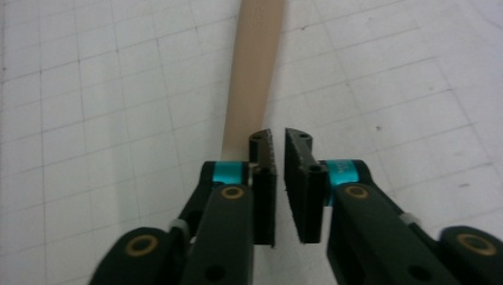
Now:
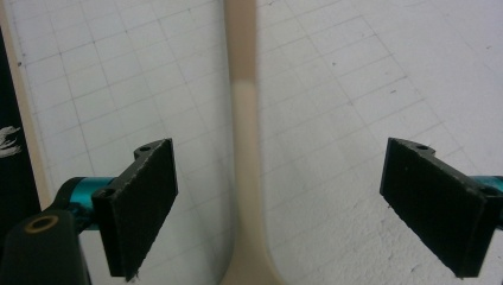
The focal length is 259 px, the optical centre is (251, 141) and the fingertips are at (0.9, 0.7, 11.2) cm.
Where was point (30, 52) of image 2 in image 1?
[11, 68]
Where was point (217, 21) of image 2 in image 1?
[227, 48]
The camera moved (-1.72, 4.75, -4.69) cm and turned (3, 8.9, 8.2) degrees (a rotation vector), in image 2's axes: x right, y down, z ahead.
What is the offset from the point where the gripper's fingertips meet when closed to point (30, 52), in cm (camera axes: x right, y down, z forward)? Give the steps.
In image 1: (11, 68)
Lens distortion: small
Corrected for the turn = (11, 68) rotated by (-3, -8.9, -8.2) degrees = (-83, 114)
Shift in x = -83 - 30 = -113 px
Pixels from centre = -83 - 251 = -334 px
Depth = (focal length × move right - pixels from centre × move ahead) / shift = (259 × (-1.72) - (-334) × (-4.69)) / (-113) = (-445.48 - 1566.46) / (-113) = -2011.94 / (-113) = 17.8 cm
Right of the camera ≈ -15.4 cm
Down from the camera ≈ -6.2 cm
From the fingertips = (right, down, depth) - fingertips = (-15.4, -6.2, 17.8) - (0.9, 0.7, 11.2) = (-16.3, -6.9, 6.6) cm
Between the fingers? no
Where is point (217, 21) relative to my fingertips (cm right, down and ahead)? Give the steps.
In image 1: (227, 48)
Lens distortion: small
Corrected for the turn = (227, 48) rotated by (-3, -8.9, -8.2) degrees = (174, 68)
Shift in y = 68 - 21 = 47 px
Pixels from centre = 68 - 141 = -73 px
Depth = (focal length × move down - pixels from centre × move ahead) / shift = (259 × 4.75 - (-73) × (-4.69)) / 47 = (1230.25 - 342.37) / 47 = 887.88 / 47 = 18.9 cm
Right of the camera = (x - centre x) × depth / focal length = (217 - 251) × 18.9 / 259 = -2.5 cm
Down from the camera = (y - centre y) × depth / focal length = (21 - 141) × 18.9 / 259 = -8.8 cm
From the fingertips = (right, down, depth) - fingertips = (-2.5, -8.8, 18.9) - (0.9, 0.7, 11.2) = (-3.4, -9.5, 7.7) cm
Between the fingers? no
